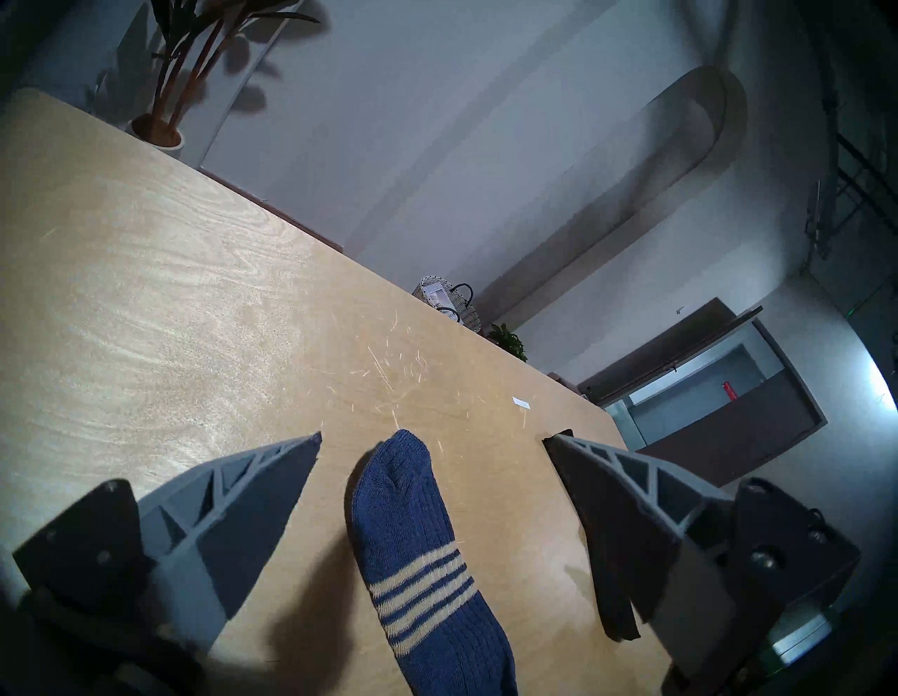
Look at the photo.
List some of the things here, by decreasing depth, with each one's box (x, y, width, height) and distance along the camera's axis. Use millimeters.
- green plant: [487, 323, 40, 39], 2258 mm
- blue striped sock: [351, 430, 166, 266], 184 mm

